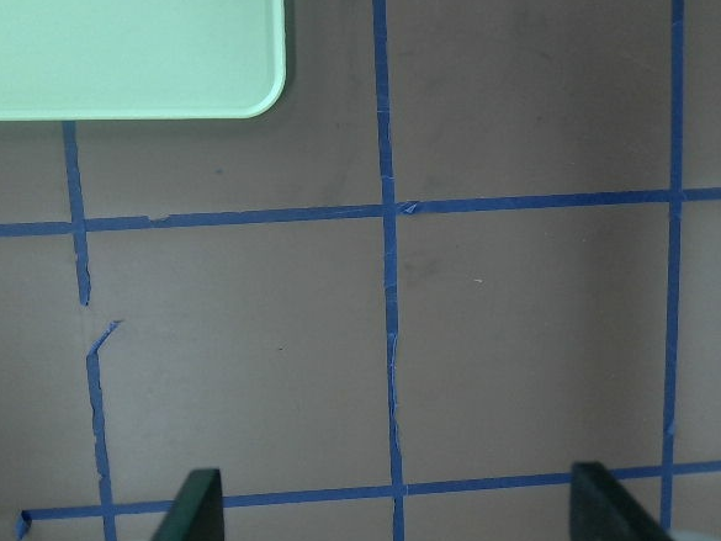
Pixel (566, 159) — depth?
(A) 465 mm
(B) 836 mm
A
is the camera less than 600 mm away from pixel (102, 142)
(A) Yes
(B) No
A
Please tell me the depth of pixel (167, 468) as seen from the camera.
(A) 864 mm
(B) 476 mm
B
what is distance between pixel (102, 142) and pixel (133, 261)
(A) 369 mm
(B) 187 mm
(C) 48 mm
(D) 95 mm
D
